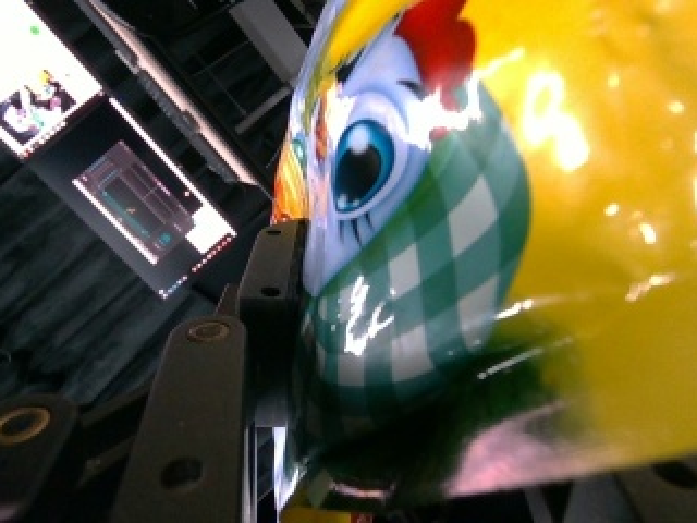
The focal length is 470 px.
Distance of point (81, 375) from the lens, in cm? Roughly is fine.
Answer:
184 centimeters.
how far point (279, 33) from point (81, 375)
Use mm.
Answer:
1501 millimeters.
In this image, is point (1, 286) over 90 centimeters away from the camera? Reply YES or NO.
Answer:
YES.
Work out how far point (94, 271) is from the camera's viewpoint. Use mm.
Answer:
1799 millimeters.
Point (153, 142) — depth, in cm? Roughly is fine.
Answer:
151 centimeters.
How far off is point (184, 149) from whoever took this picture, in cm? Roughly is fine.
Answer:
161 centimeters.
